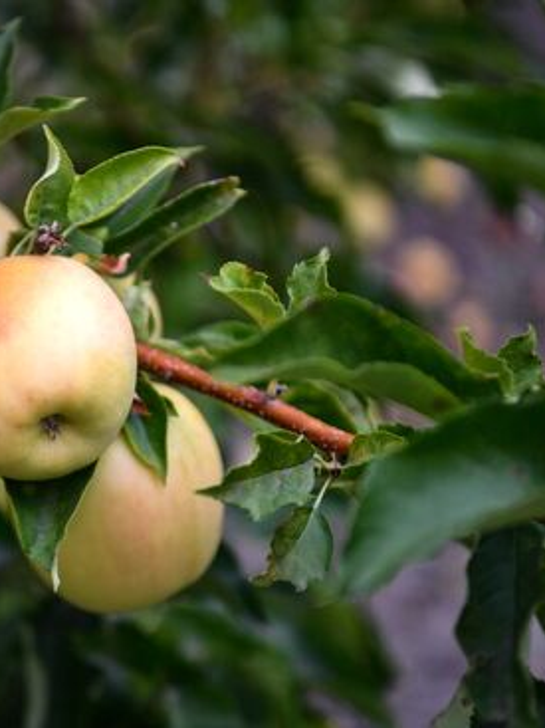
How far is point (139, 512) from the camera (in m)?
0.85
